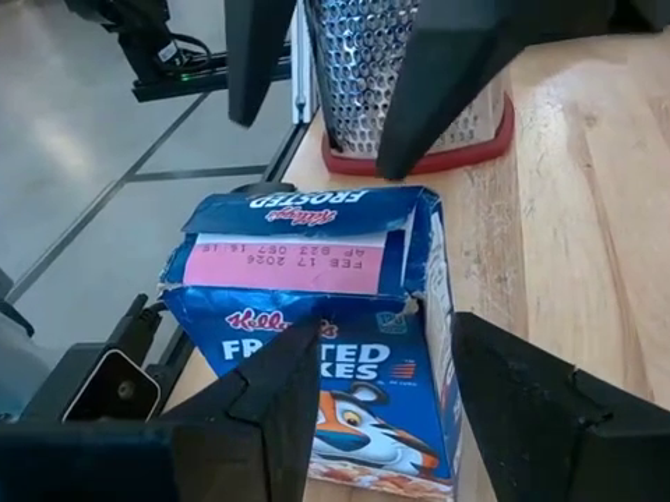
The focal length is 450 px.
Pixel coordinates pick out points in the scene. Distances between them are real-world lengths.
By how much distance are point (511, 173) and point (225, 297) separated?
0.256 m

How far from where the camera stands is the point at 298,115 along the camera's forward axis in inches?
17.71

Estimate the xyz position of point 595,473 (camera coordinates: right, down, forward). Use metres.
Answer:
(0.032, 0.027, 0.054)

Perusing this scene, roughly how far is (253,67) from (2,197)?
2.963 m

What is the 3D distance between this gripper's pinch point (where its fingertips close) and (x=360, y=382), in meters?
0.021

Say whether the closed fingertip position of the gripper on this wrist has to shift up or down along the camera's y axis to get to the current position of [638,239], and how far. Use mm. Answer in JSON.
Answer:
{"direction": "up", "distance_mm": 25}

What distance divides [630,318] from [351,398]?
0.160 meters

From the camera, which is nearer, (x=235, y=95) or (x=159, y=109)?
(x=235, y=95)

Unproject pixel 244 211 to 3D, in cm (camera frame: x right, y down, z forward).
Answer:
(-2.5, -1.1, 12.4)

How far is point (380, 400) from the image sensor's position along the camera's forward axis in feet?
0.408

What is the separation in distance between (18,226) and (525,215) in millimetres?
2509

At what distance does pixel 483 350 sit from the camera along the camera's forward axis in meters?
0.086

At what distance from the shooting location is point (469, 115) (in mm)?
317

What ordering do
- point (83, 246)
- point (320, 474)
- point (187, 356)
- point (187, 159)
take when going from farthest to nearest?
point (187, 159)
point (83, 246)
point (187, 356)
point (320, 474)

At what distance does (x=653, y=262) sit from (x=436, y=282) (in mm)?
183

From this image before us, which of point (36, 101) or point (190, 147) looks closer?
point (190, 147)

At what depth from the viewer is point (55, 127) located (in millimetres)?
3076

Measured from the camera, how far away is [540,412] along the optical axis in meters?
0.066

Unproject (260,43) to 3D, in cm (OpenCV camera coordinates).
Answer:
(-1.8, -5.0, 10.8)

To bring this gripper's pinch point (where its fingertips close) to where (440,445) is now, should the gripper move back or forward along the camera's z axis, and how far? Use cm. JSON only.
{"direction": "forward", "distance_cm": 2.6}

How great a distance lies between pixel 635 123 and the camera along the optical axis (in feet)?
1.036

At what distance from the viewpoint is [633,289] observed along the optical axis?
0.221m

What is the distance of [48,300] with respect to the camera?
1.677 metres

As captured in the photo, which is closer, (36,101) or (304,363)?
(304,363)

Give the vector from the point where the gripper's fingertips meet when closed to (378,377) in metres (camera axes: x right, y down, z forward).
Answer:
(-0.001, 0.014, 0.008)

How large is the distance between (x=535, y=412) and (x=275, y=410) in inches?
1.54

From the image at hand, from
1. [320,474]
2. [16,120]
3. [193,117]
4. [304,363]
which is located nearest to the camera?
[304,363]
